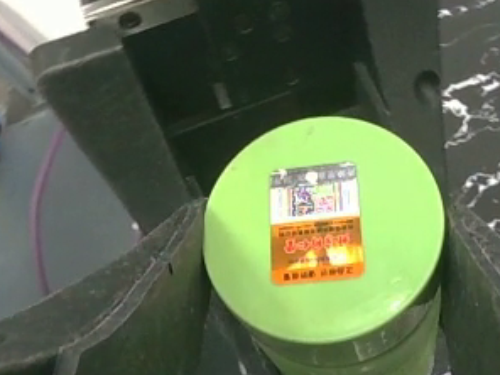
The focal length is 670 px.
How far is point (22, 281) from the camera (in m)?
0.696
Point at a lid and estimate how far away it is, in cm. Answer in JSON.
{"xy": [402, 217], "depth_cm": 13.0}
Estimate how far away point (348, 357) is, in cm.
12.7
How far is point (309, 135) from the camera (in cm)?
14.2
